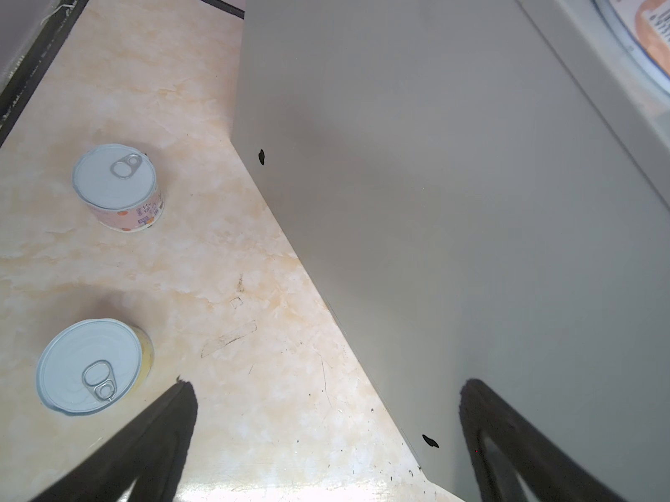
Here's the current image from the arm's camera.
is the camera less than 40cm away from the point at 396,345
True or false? true
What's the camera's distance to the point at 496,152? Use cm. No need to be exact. 14cm
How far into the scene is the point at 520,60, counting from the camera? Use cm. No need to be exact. 12cm
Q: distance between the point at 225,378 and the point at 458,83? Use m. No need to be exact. 0.35m
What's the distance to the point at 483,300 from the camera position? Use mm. 189mm
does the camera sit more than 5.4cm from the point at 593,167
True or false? true
